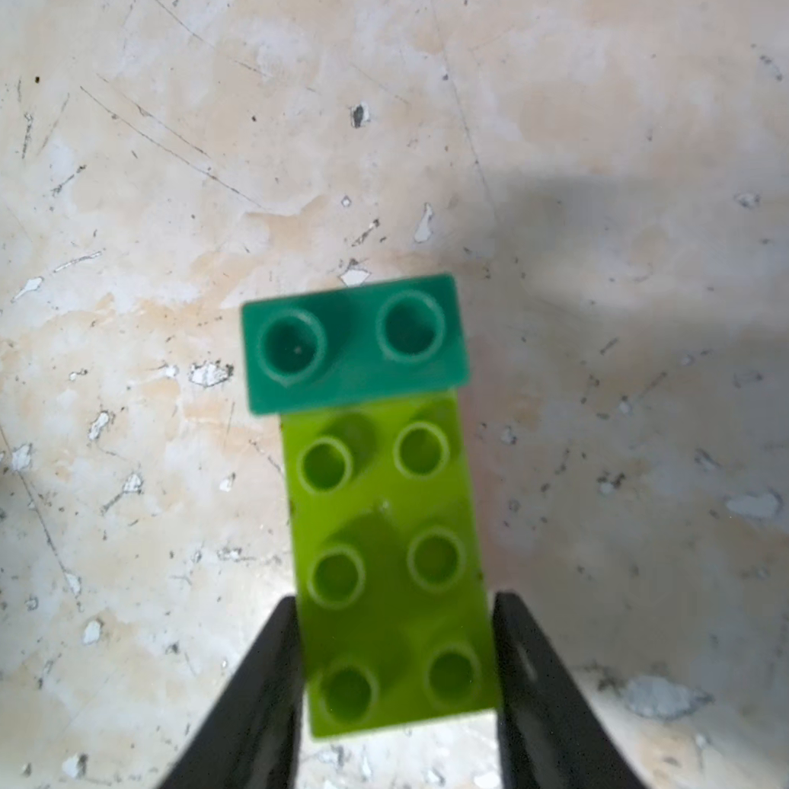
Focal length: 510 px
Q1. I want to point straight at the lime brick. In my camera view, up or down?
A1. Up.

